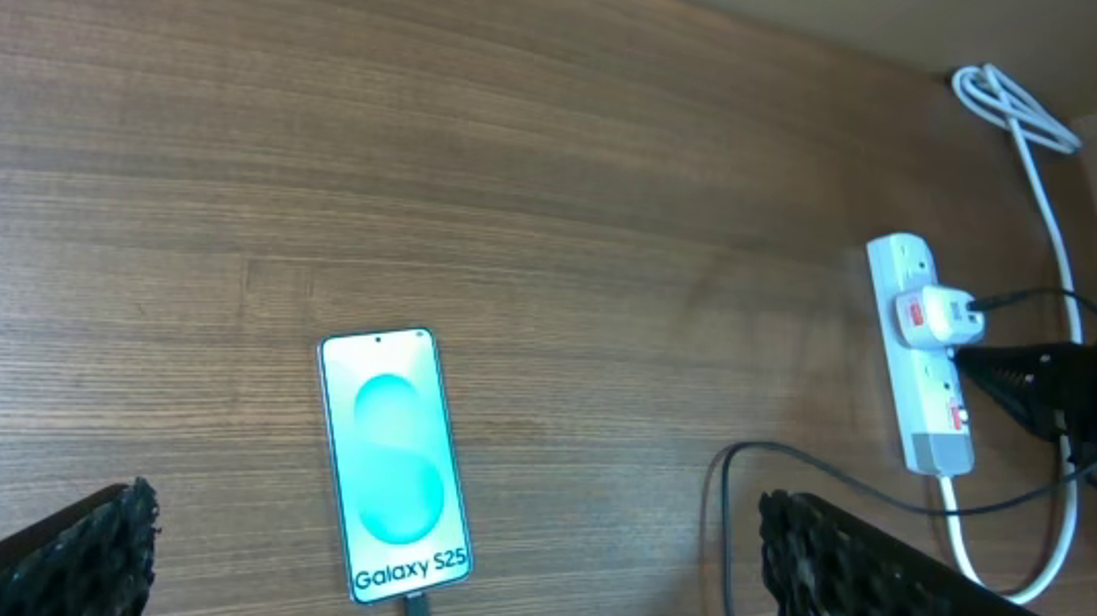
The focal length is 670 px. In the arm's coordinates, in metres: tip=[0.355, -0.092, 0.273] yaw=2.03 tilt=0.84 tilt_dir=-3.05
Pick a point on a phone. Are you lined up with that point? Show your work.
Phone: at (408, 545)
Where the gripper would land if lowered vertically: (263, 508)
Error right in the picture ≈ 0.078 m
Error up in the picture ≈ -0.018 m
Picture right, in the arm's axes = (cos(yaw), sin(yaw)) = (cos(2.03), sin(2.03)) = (-0.443, 0.896)
Picture up, in the arm's axes = (-sin(yaw), cos(yaw)) = (-0.896, -0.443)
Move = error right × picture right + error up × picture up = 0.078 × (-0.443, 0.896) + (-0.018) × (-0.896, -0.443) = (-0.018, 0.078) m
Target = tip + move = (0.355, -0.092) + (-0.018, 0.078) = (0.337, -0.014) m
Distance to move = √((-0.018)² + 0.078²) = 0.080 m
Lined up (within 0.02 m)? 0.080 ≥ 0.02, so no
